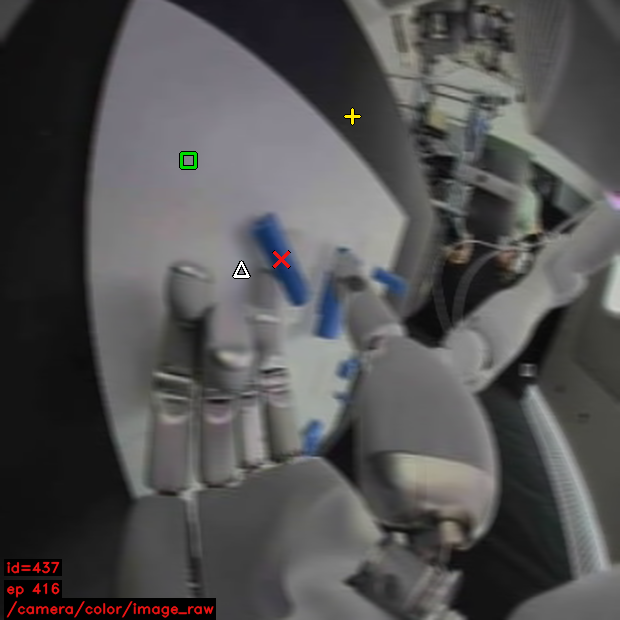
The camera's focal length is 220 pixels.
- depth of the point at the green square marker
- The depth is 3.1 in.
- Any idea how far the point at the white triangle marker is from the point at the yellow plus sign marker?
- They're about 5.2 in apart.
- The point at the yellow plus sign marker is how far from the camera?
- It's 6.1 in away.
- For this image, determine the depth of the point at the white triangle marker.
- Its depth is about 4.9 in.
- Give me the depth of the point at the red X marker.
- Roughly 4.9 in.
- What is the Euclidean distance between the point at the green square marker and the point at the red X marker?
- Just about 2.5 in.
